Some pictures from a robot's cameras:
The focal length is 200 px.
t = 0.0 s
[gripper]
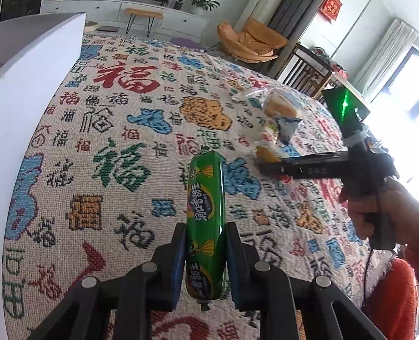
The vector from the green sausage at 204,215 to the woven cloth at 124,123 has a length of 0.189 metres.
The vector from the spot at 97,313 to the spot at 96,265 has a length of 0.097 metres.
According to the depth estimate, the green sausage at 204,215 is 0.109 metres from the camera.
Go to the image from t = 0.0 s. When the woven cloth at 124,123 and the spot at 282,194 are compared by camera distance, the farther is the spot at 282,194.
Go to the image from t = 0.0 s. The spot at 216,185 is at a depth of 0.119 metres.
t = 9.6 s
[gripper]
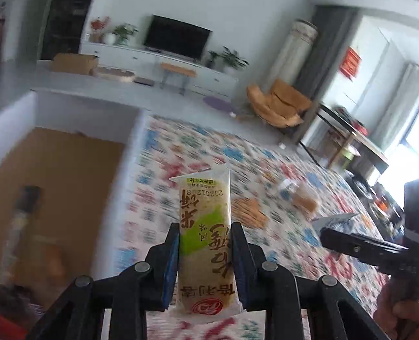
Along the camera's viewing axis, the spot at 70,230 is 0.240 metres out.
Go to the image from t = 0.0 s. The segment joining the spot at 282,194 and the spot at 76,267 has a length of 0.267 metres.
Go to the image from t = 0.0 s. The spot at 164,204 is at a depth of 0.193 metres.
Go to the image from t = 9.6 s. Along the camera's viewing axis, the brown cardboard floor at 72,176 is 0.316 metres out.
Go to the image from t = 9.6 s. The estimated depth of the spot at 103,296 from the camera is 0.059 metres.
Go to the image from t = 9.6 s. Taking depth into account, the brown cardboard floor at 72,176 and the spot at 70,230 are 0.122 metres apart.
